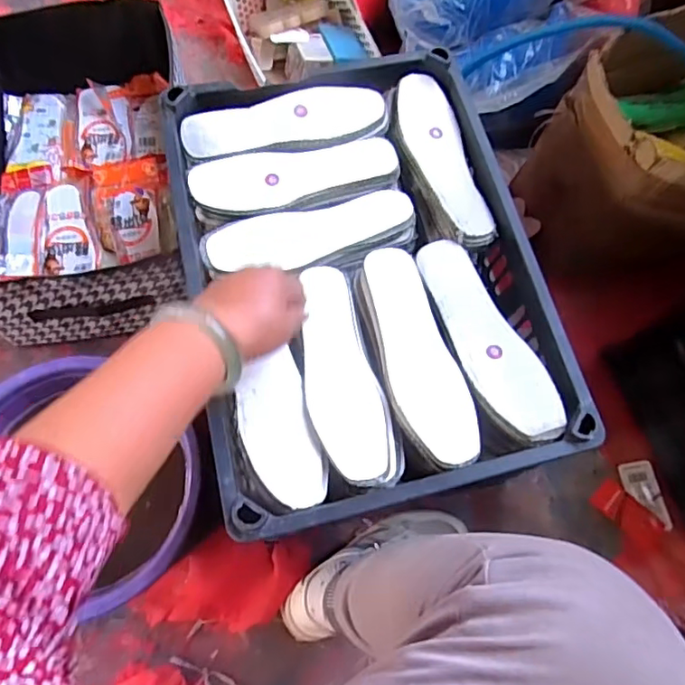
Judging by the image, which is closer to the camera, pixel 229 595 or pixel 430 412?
pixel 430 412

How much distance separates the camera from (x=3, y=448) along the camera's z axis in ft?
0.984

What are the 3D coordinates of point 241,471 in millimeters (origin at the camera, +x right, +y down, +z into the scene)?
(-89, 114, 493)

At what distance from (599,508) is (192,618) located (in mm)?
550

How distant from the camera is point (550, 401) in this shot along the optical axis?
1.714 ft

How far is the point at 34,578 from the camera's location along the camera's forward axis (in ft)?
0.886

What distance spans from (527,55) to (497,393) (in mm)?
539

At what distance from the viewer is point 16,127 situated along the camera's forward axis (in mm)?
867

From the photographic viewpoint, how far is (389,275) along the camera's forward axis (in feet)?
1.911

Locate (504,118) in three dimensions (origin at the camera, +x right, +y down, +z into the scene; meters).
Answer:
(0.251, -0.347, 0.867)

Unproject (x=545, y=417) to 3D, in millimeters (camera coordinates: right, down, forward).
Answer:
(187, 69, 515)

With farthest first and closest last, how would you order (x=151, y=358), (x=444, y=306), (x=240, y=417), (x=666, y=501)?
(x=666, y=501) > (x=444, y=306) > (x=240, y=417) > (x=151, y=358)

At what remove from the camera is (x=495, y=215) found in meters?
0.611

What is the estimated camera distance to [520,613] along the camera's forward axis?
0.309 meters

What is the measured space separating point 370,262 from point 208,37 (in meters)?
0.707

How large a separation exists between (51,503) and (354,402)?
0.989ft

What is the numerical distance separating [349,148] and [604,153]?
0.317 metres

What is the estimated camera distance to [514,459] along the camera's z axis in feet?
1.650

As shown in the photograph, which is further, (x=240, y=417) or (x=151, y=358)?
(x=240, y=417)

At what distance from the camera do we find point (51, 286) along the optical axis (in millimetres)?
666

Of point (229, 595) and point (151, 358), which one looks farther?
point (229, 595)

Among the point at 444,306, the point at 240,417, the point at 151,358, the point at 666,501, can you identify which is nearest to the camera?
the point at 151,358

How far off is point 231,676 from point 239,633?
4.8cm
